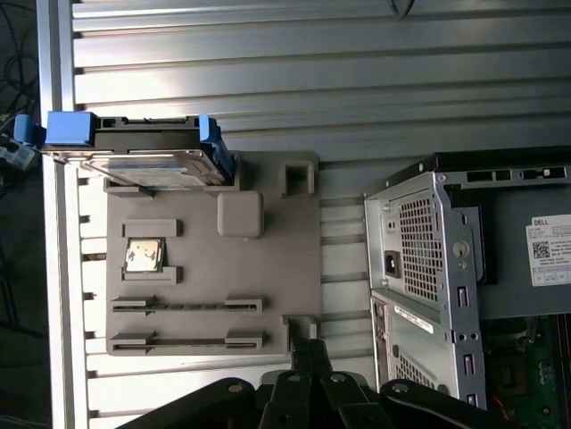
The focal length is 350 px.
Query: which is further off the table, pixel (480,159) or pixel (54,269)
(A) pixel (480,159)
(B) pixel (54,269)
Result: A
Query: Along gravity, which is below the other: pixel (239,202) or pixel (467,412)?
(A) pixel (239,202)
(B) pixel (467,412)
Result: A
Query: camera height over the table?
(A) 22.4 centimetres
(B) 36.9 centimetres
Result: B
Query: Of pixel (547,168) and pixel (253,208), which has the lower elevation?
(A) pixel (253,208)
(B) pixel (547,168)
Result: A
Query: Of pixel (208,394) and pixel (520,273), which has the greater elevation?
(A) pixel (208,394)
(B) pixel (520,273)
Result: A
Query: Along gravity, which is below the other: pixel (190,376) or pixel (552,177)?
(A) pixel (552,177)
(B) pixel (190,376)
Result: B
